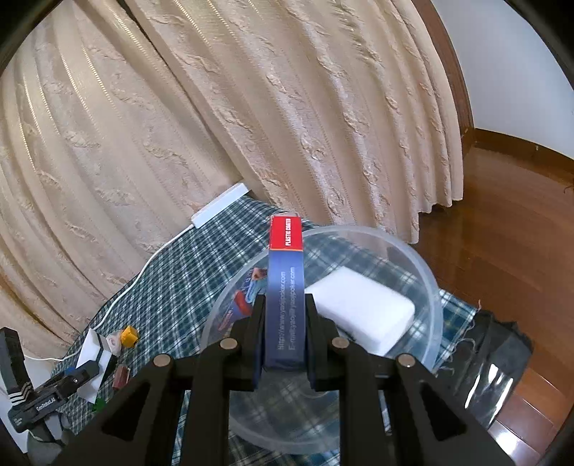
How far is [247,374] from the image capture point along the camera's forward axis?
67 millimetres

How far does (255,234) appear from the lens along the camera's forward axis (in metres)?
0.381

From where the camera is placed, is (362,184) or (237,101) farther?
(362,184)

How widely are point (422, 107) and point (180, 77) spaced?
3.281 ft

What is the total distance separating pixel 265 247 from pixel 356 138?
1.583ft

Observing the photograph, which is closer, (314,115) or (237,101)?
(237,101)

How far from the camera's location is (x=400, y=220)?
0.945 metres

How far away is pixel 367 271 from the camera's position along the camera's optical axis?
22.0cm

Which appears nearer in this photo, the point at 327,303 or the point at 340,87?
the point at 327,303

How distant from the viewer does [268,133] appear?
0.509 metres

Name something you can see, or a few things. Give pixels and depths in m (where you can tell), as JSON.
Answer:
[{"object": "card box", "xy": [285, 287], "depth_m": 0.104}, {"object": "white sponge", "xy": [362, 308], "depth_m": 0.150}, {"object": "clear bowl", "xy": [431, 287]}]

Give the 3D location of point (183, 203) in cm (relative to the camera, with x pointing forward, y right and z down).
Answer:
(54.7, -26.8, -11.0)

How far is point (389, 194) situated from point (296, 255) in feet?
2.798

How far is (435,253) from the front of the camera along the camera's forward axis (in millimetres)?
947

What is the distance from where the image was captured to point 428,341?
0.369 feet

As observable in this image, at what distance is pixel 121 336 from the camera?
1.019 feet

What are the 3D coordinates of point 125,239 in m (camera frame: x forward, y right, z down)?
(0.493, -0.428, -0.013)

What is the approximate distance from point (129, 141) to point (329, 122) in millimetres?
560
